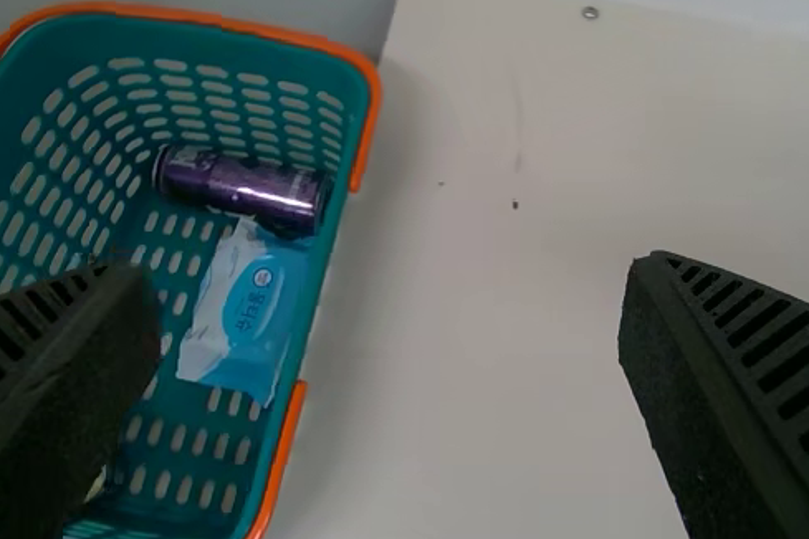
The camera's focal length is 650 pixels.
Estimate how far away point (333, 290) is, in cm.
45.1
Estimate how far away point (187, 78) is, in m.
0.531
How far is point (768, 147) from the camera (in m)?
0.526
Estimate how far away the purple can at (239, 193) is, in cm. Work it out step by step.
Real span: about 5.5 cm
Edge pixels: (235, 214), (247, 157)
Span in pixels = sqrt((247 - 235)^2 + (214 - 157)^2) = 58 px
Depth = focal length * real span / span in pixels = 650 * 5.5 / 58 = 61.6 cm
